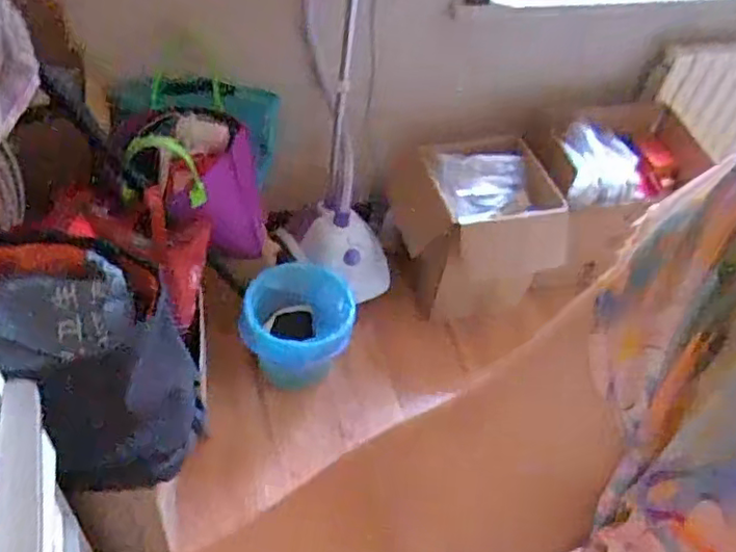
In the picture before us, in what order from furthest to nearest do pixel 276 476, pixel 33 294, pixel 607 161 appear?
pixel 607 161 → pixel 276 476 → pixel 33 294

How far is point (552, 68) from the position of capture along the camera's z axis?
1772 mm

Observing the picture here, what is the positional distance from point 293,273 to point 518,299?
64.1cm

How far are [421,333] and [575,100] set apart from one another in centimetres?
74.7

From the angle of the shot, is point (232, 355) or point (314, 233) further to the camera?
point (314, 233)

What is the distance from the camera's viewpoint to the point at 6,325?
860mm

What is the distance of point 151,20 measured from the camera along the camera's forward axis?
166.7 cm

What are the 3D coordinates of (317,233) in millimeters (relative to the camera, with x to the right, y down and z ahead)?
(-137, -110, 1718)

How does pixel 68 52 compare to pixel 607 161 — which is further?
pixel 607 161

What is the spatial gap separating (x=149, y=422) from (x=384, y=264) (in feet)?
2.894

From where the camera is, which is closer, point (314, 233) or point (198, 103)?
point (198, 103)

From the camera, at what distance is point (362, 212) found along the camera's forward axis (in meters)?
1.740

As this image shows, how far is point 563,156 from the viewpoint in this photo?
1697 millimetres

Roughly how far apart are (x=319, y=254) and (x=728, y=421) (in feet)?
5.040

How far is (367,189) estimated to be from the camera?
1.750 metres

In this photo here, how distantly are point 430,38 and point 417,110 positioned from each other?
18.8cm

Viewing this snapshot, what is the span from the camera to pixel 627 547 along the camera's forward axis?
27.2 cm

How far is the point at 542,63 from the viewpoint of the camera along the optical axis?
69.17 inches

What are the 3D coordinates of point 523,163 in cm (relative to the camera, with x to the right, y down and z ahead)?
(38.9, -28.3, 173.6)

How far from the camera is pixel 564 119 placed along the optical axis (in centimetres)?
187.4

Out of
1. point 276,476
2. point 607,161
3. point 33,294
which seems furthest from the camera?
point 607,161

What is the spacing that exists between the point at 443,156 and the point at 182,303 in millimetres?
781

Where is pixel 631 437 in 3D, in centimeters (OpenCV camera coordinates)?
(10.3, 6.4, 26.5)
